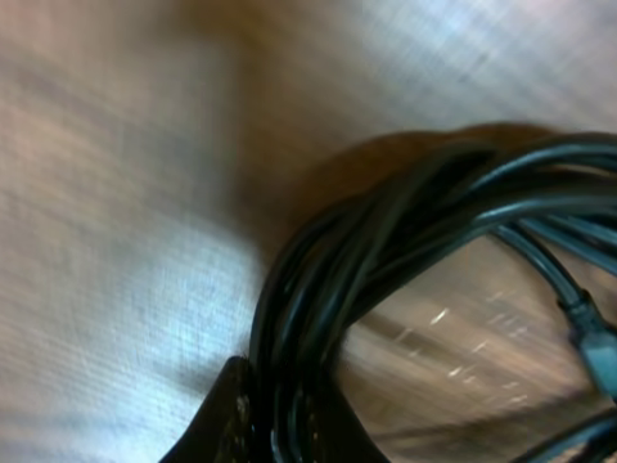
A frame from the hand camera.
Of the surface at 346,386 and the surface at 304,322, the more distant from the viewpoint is the surface at 346,386.
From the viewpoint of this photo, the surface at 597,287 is 111 mm away.
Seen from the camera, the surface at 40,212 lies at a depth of 101 mm.
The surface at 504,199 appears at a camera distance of 88 mm.
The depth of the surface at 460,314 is 115 mm.
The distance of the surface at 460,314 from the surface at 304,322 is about 48 mm.
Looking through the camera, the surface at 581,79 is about 92 mm away.
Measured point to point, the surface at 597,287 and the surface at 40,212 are 143 mm apart.
